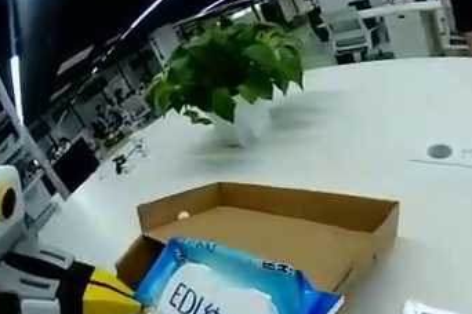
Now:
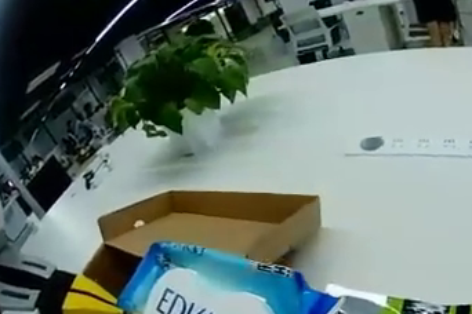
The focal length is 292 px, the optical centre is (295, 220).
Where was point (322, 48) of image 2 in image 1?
[361, 50]
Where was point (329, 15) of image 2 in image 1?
[369, 17]
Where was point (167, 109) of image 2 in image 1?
[219, 94]
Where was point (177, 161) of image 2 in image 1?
[221, 151]
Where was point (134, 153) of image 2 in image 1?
[173, 140]
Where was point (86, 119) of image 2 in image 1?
[116, 104]
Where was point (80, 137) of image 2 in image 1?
[110, 121]
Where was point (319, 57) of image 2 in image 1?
[357, 58]
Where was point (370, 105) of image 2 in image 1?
[431, 110]
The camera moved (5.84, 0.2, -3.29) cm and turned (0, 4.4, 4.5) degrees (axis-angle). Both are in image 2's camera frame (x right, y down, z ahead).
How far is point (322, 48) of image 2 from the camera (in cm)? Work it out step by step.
Same point in image 1: (361, 50)
Lens distortion: too large to triangulate
Depth by eye: about 283.2 cm
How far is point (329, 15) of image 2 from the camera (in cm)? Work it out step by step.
Same point in image 1: (369, 17)
Lens distortion: too large to triangulate
Depth by eye: about 261.3 cm
